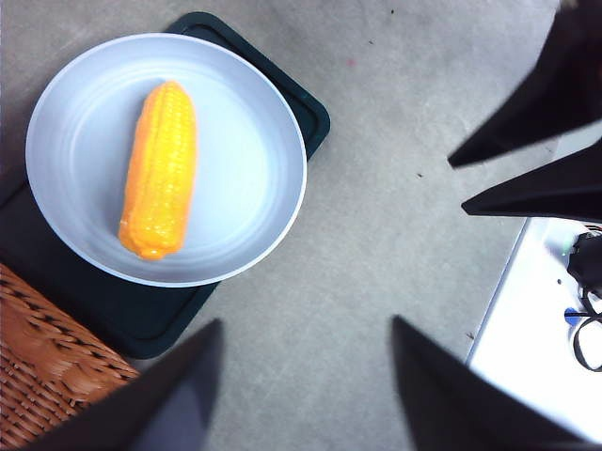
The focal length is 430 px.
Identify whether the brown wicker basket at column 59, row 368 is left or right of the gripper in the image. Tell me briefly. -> The brown wicker basket? left.
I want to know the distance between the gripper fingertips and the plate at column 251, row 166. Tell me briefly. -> About 26.9 centimeters.
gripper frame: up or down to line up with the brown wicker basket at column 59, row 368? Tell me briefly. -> It's down in the gripper's frame.
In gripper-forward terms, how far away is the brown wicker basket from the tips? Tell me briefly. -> About 11.6 centimeters, forward only.
